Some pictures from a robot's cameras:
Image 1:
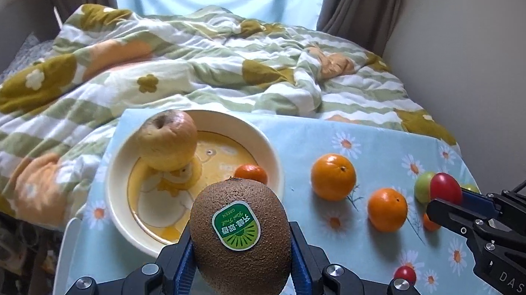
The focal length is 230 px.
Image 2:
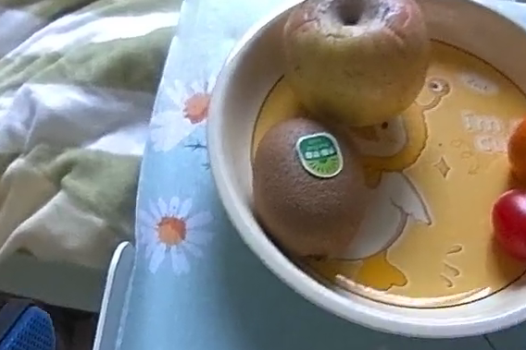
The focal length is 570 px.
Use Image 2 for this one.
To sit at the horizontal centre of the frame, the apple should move left.
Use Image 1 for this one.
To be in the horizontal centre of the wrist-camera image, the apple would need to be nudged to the right.
